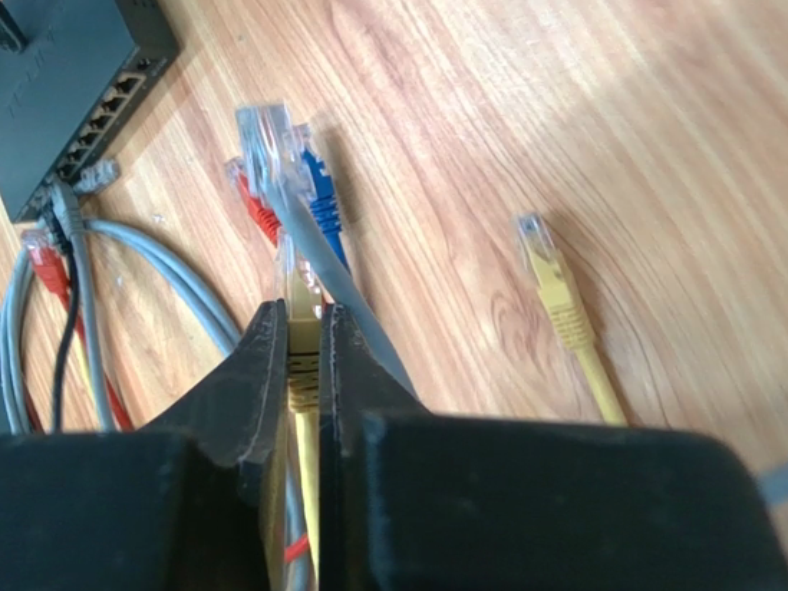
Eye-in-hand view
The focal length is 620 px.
When the black box at (x=56, y=93) and the yellow plug at (x=546, y=264) are compared by distance to the fingertips, the closer is the yellow plug.
